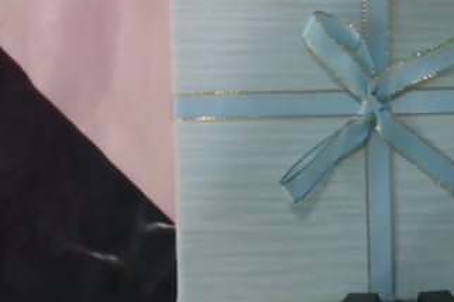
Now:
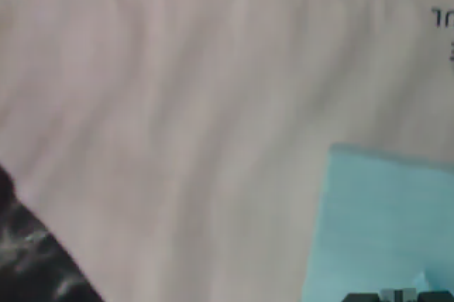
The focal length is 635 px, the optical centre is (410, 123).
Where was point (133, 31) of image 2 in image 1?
out of view
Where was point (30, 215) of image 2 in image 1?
out of view
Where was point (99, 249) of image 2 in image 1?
out of view
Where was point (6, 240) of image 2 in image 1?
out of view
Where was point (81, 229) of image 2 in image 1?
out of view
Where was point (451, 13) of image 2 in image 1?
out of view
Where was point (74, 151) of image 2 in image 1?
out of view
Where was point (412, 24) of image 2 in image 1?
out of view
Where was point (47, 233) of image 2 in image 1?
out of view
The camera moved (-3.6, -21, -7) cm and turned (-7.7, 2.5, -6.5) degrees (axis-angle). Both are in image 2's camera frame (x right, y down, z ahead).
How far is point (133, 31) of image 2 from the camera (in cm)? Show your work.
Match in image 1: out of view, so can't triangulate
Estimated depth ≈ 39.4 cm
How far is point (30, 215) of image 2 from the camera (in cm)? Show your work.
Match in image 1: out of view, so can't triangulate
Estimated depth ≈ 37.8 cm
